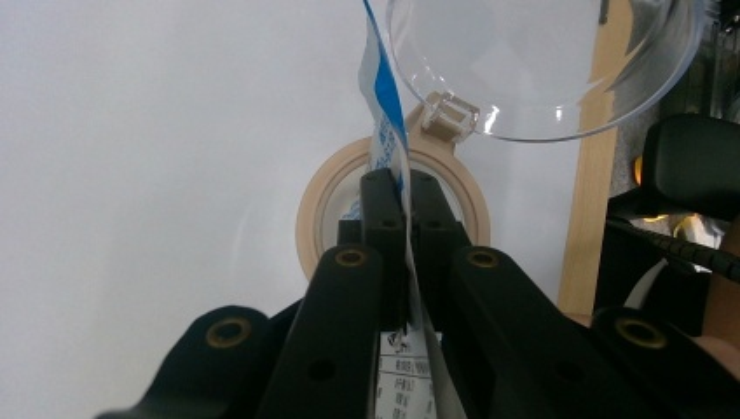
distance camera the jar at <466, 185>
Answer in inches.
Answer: Close to 6.2 in.
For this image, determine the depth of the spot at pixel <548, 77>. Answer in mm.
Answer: Depth: 284 mm.
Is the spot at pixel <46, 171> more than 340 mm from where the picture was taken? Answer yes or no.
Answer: No.
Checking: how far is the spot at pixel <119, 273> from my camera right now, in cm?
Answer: 21.5 cm.
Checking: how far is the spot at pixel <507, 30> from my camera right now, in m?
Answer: That's 0.281 m.
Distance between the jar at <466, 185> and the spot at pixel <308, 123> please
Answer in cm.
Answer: Somewhere around 12.6 cm.
